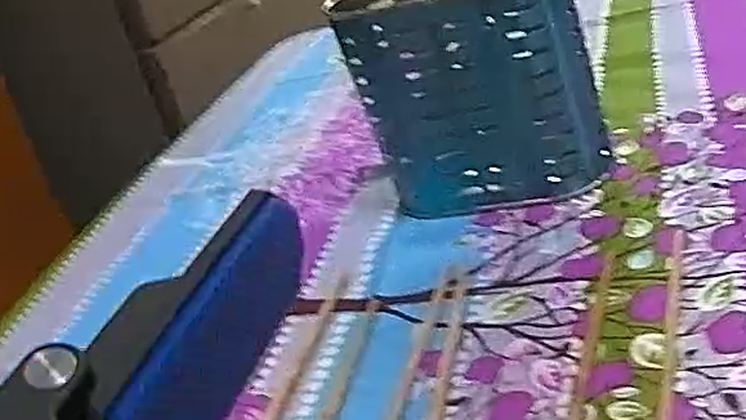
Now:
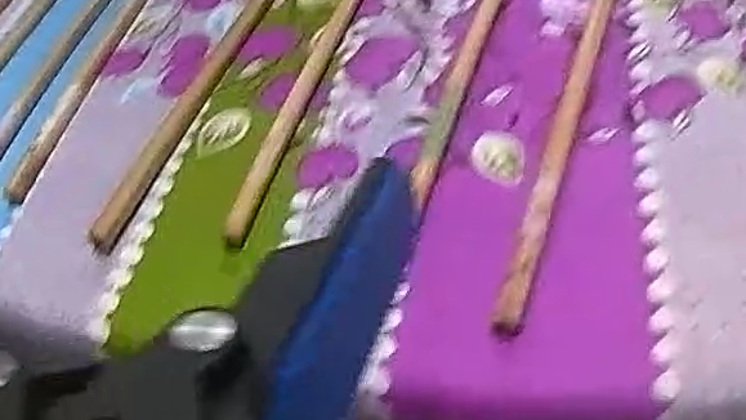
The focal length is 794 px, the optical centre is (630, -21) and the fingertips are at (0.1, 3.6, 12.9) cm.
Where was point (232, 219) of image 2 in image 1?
out of view
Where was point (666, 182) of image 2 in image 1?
out of view
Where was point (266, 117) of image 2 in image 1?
out of view
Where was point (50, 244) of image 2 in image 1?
out of view
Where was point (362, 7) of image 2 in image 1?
[677, 415]
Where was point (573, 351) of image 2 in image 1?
out of view
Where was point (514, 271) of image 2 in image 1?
out of view
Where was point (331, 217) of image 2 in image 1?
out of view
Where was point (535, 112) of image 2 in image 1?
out of view
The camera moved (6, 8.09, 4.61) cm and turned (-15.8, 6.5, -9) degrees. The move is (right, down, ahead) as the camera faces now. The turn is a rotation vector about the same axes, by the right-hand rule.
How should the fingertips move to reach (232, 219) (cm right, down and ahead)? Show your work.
Match in image 1: out of view, so can't triangulate
Estimated depth ≈ 19.0 cm
Right of the camera ≈ -10.9 cm
Down from the camera ≈ 6.6 cm
From the fingertips = (right, down, depth) − fingertips = (-10.9, 6.6, 19.0) − (0.1, 3.6, 12.9) = (-11.0, 3.0, 6.1) cm
If I closed now, would that point be between the fingertips? no
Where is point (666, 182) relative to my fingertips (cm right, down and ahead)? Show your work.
Match in image 1: out of view, so can't triangulate
Estimated depth ≈ 20.7 cm
Right of the camera = (x − centre x) × depth ÷ focal length = (666 − 630) × 20.7 ÷ 794 = 0.9 cm
Down from the camera = (y − centre y) × depth ÷ focal length = (182 − (-21)) × 20.7 ÷ 794 = 5.3 cm
From the fingertips = (right, down, depth) − fingertips = (0.9, 5.3, 20.7) − (0.1, 3.6, 12.9) = (0.8, 1.7, 7.8) cm
If I closed now, would that point be between the fingertips? no
